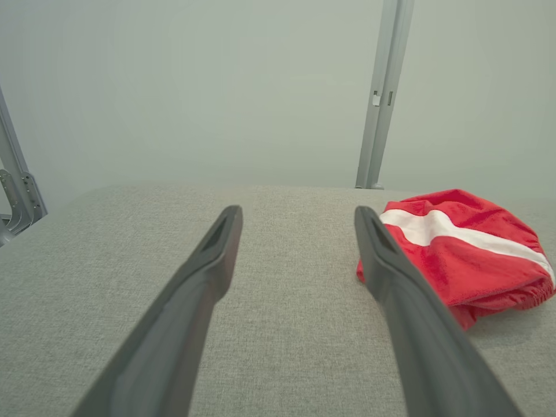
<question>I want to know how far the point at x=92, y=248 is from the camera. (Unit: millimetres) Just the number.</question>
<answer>339</answer>
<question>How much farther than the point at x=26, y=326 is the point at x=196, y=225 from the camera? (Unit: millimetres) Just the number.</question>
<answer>130</answer>
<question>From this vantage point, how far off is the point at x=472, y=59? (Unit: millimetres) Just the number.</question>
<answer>656</answer>
